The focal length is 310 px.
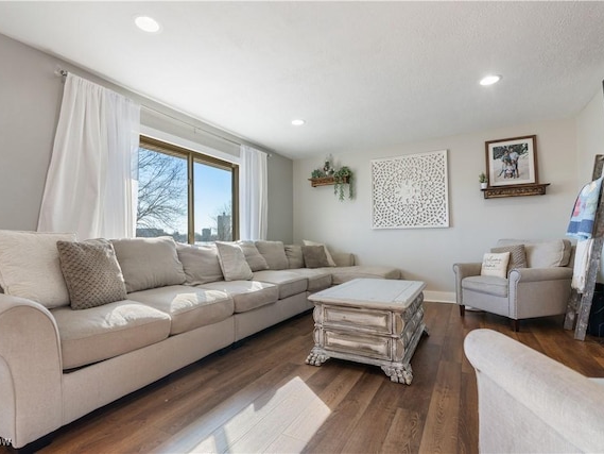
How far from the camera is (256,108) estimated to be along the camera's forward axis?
3.32 m

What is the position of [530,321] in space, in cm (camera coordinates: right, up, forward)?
(245, -101, 341)

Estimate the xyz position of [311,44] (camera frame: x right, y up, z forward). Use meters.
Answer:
(0.07, 1.30, 2.20)

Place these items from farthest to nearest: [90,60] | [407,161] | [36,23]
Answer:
[407,161]
[90,60]
[36,23]

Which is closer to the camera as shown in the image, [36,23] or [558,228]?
[36,23]

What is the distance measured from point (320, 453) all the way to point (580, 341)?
2690 millimetres

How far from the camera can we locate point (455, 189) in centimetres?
438

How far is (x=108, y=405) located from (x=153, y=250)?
123 centimetres

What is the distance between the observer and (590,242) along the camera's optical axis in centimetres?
278

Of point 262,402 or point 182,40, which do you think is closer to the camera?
point 262,402

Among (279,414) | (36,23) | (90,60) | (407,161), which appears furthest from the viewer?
(407,161)

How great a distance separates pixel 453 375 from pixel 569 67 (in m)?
2.66

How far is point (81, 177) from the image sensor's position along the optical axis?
2.42 meters

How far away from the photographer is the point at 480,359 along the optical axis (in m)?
0.85

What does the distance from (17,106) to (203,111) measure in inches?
63.0

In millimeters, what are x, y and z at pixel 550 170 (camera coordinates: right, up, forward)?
(3063, 695, 3934)

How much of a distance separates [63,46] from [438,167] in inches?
171

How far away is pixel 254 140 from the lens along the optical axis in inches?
177

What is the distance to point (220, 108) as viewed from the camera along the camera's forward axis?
330 centimetres

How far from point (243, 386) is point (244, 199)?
2.80 m

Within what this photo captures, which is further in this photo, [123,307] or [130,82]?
[130,82]

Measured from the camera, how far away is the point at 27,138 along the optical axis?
216cm

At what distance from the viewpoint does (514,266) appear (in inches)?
140
